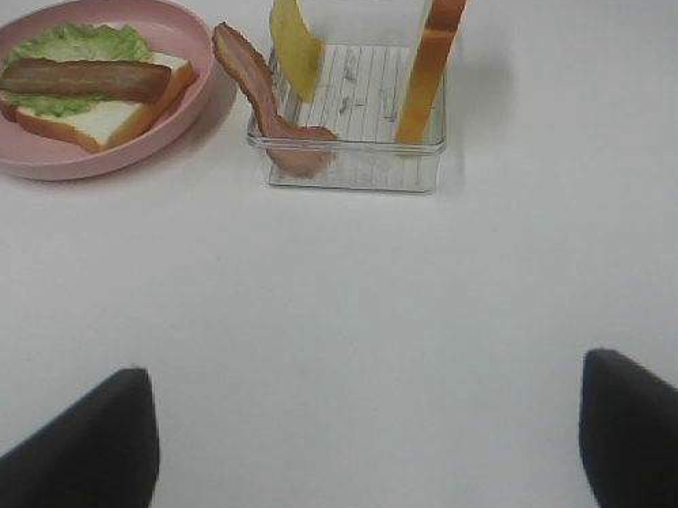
(1) Quick one: depth of the point at (367, 155), in inches? Just the number.
Solution: 17.7
(2) Any idea how far the point at (367, 155) is from the point at (500, 238), in inches? Just the number.
Solution: 4.1
(3) Ranking the point at (481, 408) and the point at (200, 141) by distance from the camera, which comes out farther?
Solution: point at (200, 141)
